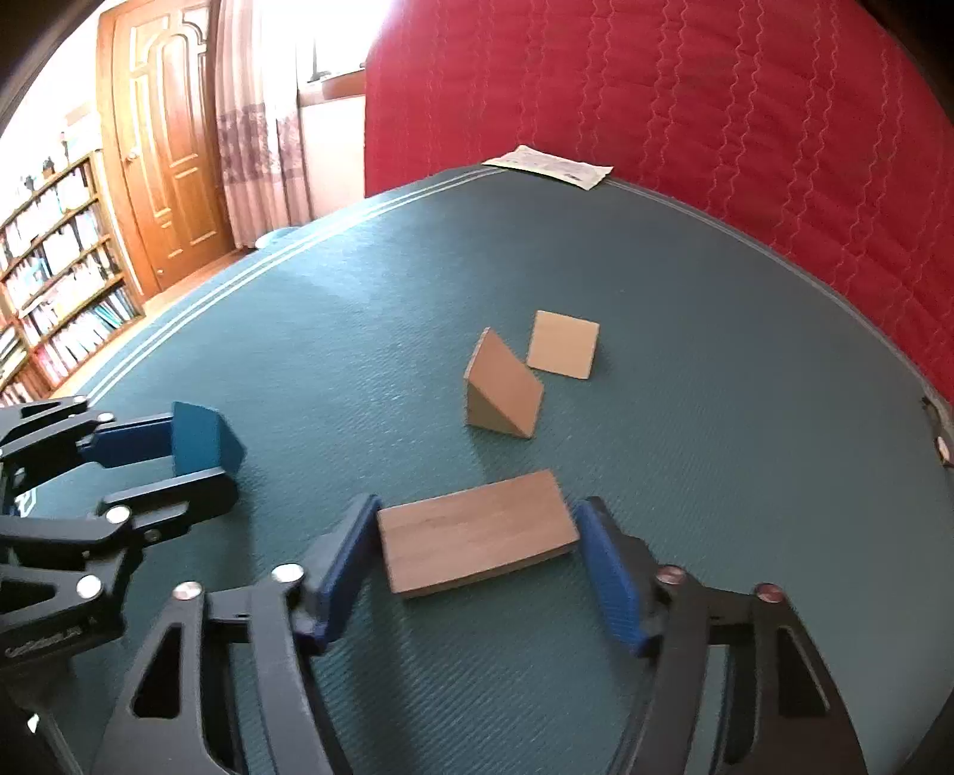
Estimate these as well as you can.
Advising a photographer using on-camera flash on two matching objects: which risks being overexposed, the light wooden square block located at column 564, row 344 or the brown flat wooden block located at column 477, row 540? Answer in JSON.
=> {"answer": "the brown flat wooden block"}
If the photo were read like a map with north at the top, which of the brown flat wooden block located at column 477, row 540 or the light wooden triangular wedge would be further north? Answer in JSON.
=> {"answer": "the light wooden triangular wedge"}
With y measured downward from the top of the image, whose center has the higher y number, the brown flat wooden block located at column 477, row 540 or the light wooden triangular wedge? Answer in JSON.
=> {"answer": "the brown flat wooden block"}
